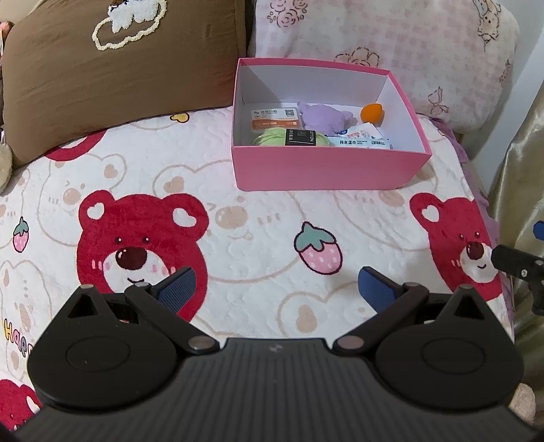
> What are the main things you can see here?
Pink box with small items, bear-print bedding, pillows, black gripper
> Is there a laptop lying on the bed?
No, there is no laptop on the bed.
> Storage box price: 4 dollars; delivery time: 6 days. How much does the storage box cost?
The storage box costs 4 dollars.
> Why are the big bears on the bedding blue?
They're red, not blue.
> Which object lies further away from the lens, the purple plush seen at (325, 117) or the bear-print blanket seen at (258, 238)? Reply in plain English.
The purple plush sits farther back.
